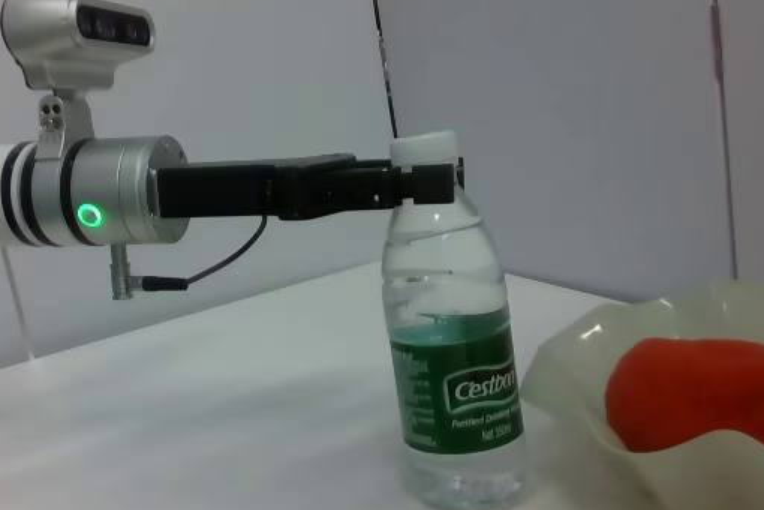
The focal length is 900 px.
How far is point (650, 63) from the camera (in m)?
0.625
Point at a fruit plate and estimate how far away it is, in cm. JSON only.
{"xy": [715, 480], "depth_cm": 36.0}
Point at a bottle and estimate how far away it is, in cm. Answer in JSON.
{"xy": [442, 293], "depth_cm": 40.9}
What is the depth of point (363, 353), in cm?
69.1
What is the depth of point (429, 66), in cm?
86.5
